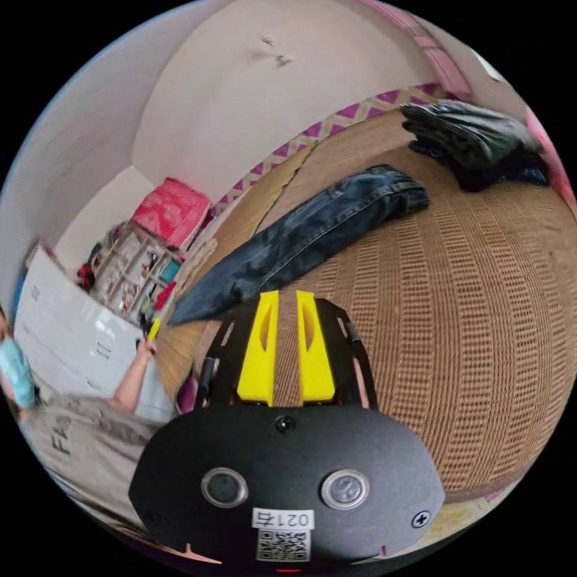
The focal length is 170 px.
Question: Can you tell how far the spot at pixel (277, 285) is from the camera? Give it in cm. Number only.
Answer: 30.9

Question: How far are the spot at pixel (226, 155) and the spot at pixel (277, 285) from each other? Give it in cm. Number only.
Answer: 205.5

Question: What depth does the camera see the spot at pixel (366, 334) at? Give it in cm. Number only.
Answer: 17.7

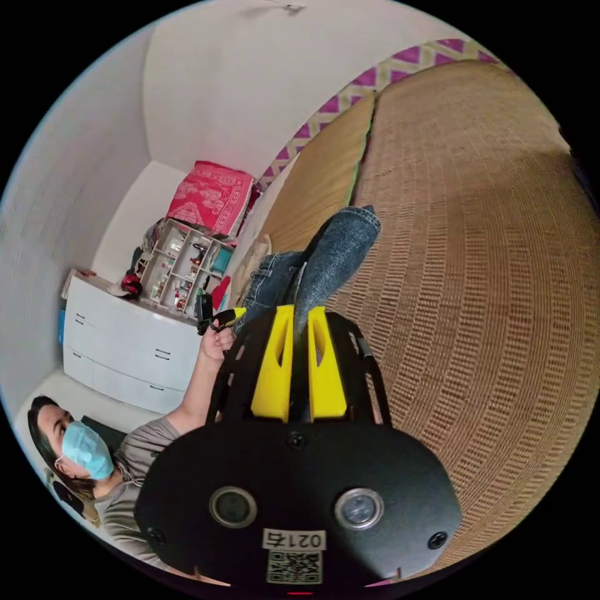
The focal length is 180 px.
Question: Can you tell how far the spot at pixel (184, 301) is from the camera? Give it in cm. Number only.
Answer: 208.9

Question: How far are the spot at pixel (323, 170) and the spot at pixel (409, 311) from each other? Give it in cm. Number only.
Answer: 75.9

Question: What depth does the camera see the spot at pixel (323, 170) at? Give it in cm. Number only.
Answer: 66.7

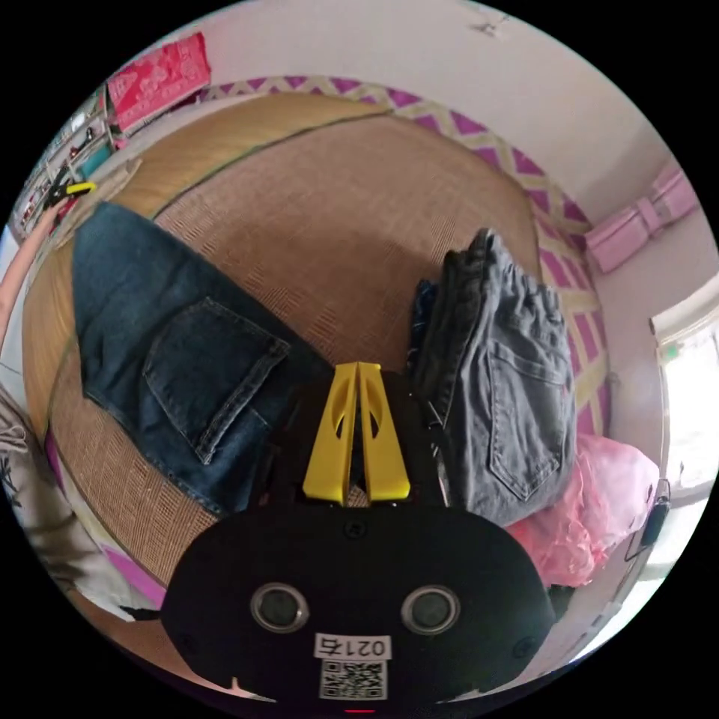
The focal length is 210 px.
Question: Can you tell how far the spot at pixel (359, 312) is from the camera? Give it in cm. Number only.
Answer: 30.2

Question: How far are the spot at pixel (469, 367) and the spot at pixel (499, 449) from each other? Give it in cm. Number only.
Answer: 9.5

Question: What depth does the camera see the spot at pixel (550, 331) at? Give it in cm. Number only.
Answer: 23.3

